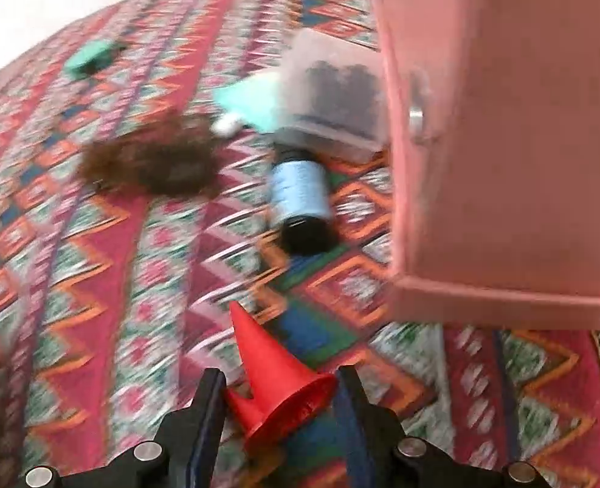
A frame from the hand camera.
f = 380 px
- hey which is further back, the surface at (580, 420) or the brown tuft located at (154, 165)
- That's the brown tuft located at (154, 165).
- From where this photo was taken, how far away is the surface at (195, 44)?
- Roughly 298 mm from the viewpoint.
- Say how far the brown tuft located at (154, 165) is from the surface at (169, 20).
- The distance is about 270 mm.
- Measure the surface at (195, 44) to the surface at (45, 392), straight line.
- That's roughly 300 mm.
